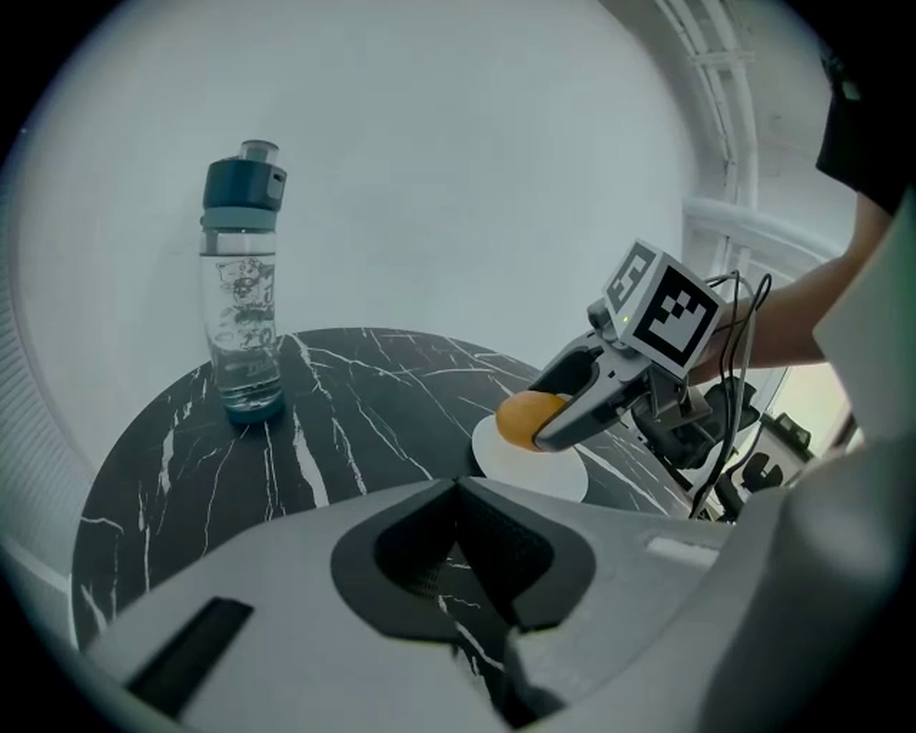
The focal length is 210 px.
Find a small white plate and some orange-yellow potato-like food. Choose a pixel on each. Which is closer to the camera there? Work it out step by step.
Small white plate: pixel (551, 474), depth ≈ 23.0 cm
Orange-yellow potato-like food: pixel (523, 413), depth ≈ 20.5 cm
Compare the depths: 20.5 < 23.0
Answer: orange-yellow potato-like food
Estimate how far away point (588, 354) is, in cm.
20.0
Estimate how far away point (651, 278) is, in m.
0.099
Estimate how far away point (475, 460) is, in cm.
22.9
